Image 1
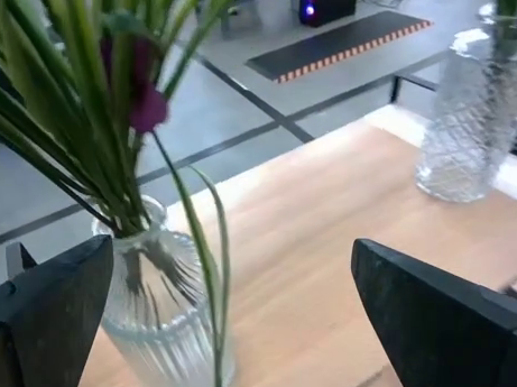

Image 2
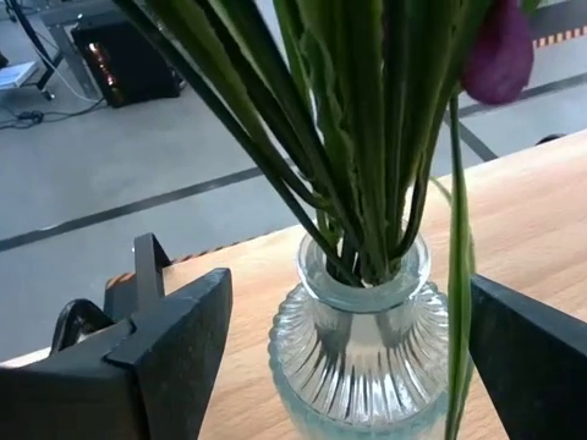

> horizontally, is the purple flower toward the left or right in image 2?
right
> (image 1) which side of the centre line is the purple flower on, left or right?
left
